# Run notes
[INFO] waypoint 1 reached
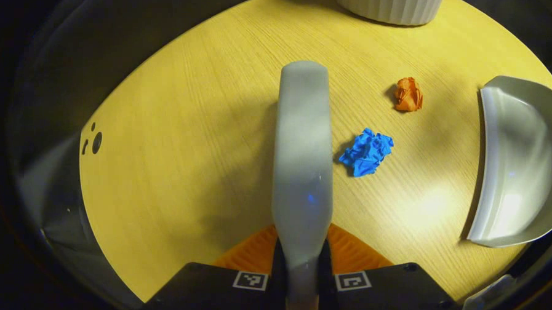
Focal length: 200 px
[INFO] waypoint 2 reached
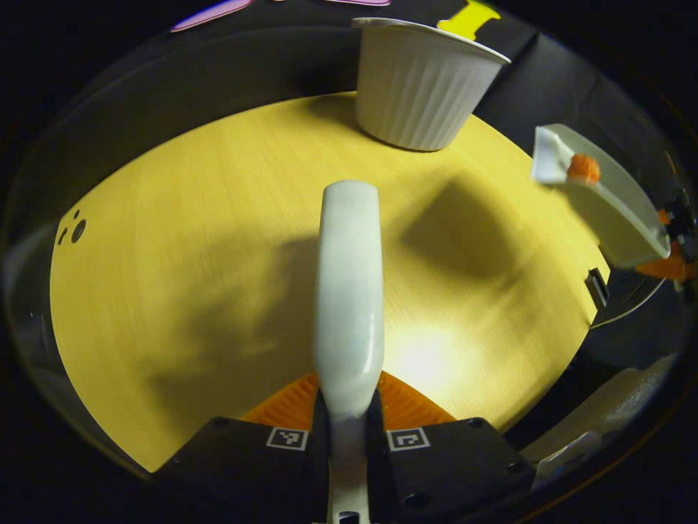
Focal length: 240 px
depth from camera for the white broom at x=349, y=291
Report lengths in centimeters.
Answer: 11.2 centimeters
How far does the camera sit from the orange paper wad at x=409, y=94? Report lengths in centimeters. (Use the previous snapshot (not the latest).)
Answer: 16.5 centimeters
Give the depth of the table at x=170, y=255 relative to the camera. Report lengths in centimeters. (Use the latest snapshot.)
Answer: 20.6 centimeters
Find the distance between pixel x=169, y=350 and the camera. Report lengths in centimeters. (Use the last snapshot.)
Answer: 17.1 centimeters
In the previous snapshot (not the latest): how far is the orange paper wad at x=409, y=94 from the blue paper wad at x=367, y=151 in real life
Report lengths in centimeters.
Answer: 9.2 centimeters
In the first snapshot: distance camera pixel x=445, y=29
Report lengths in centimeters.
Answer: 17.8 centimeters
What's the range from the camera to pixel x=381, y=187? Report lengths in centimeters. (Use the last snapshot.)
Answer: 28.3 centimeters
